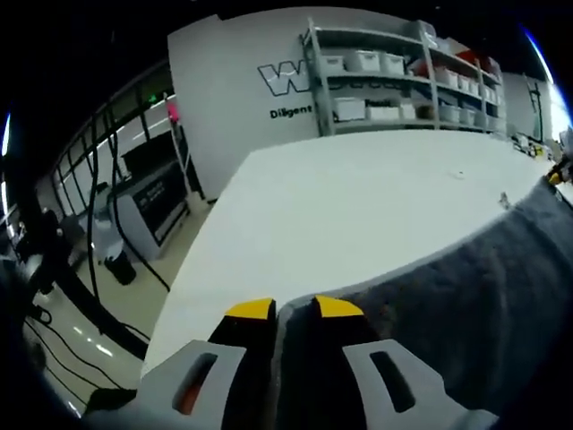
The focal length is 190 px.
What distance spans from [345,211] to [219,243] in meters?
0.157

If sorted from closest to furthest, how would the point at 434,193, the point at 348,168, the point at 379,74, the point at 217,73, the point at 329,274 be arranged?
the point at 329,274, the point at 434,193, the point at 348,168, the point at 379,74, the point at 217,73

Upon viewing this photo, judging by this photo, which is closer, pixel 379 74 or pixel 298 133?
pixel 379 74

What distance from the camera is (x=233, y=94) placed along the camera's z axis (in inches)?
76.16

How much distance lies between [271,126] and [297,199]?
7.276ft

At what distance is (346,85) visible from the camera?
200.7 cm

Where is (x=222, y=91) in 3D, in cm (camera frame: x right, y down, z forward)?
(-82.9, -150.6, 188.8)

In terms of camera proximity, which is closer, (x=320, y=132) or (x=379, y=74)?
(x=379, y=74)

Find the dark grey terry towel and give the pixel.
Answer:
(465, 295)

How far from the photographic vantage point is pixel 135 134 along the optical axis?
2.327 meters

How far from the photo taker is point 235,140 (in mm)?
2211

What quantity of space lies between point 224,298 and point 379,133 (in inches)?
32.01

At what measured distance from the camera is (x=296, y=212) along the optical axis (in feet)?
0.805

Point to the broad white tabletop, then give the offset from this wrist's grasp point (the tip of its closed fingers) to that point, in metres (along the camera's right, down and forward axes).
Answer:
(358, 197), offset (0.097, -0.073, 0.124)

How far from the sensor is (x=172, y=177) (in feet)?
6.143

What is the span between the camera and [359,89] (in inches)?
79.97

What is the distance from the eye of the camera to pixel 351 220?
0.206 meters

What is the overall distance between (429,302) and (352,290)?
0.059m

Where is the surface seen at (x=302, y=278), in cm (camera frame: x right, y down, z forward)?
(1.0, 5.3, 15.0)
